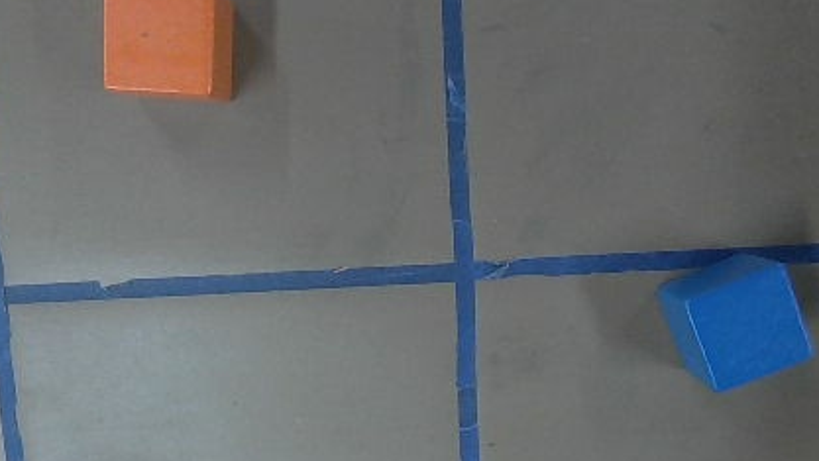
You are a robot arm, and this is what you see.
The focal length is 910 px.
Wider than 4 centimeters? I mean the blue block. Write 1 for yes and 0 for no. 1
